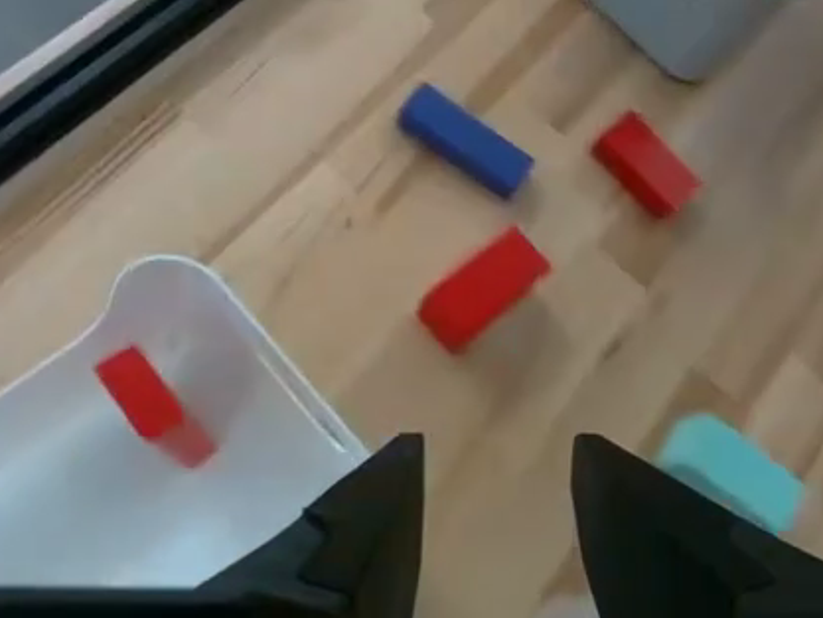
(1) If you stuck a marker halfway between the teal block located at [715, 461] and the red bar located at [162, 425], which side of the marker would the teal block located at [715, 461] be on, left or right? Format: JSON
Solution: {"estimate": "right"}
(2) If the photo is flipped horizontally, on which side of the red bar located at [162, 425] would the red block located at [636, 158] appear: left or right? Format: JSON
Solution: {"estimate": "left"}
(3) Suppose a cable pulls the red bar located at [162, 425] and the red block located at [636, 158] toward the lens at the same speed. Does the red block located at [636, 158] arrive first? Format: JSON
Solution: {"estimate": "no"}
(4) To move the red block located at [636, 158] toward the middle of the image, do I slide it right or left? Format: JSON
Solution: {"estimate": "left"}
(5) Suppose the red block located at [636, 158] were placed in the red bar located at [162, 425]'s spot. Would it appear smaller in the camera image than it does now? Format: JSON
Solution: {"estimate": "no"}
